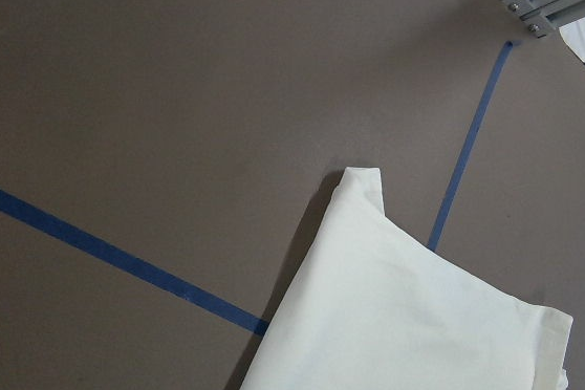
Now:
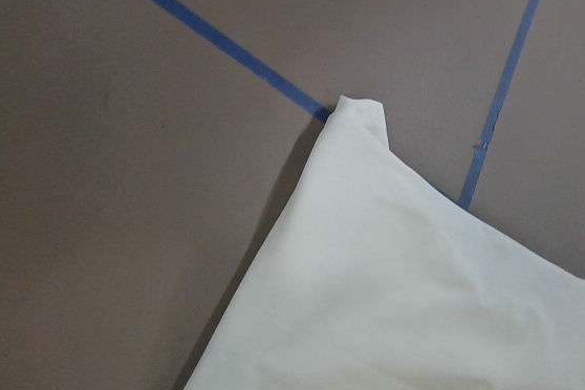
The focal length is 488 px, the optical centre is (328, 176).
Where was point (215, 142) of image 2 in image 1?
[136, 384]
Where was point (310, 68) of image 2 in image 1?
[237, 275]
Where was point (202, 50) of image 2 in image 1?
[121, 286]
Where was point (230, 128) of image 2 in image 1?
[151, 365]
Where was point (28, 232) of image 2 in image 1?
out of view
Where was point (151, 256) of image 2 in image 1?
out of view
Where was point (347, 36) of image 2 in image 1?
[276, 228]
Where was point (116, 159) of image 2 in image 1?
out of view
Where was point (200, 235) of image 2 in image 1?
out of view
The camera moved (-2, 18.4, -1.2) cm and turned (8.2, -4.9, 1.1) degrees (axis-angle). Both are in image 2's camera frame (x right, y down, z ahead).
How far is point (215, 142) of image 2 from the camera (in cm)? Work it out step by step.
In image 1: (136, 384)
Lens distortion: small
With the camera's turn undone = (136, 384) rotated by (-8.2, 4.9, -1.1) degrees = (175, 468)
Shift in y = 468 - 142 = 326 px
Pixels from centre = 468 - 176 = 292 px
Depth = (focal length * move down - pixels from centre * move ahead) / shift = (488 * 18.4 - 292 * (-1.2)) / 326 = (8979.2 - (-350.4)) / 326 = 9329.6 / 326 = 28.6 cm
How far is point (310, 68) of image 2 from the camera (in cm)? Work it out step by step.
In image 1: (237, 275)
Lens distortion: small
With the camera's turn undone = (237, 275) rotated by (-8.2, 4.9, -1.1) degrees = (280, 350)
Shift in y = 350 - 68 = 282 px
Pixels from centre = 350 - 176 = 174 px
Depth = (focal length * move down - pixels from centre * move ahead) / shift = (488 * 18.4 - 174 * (-1.2)) / 282 = (8979.2 - (-208.8)) / 282 = 9188 / 282 = 32.6 cm
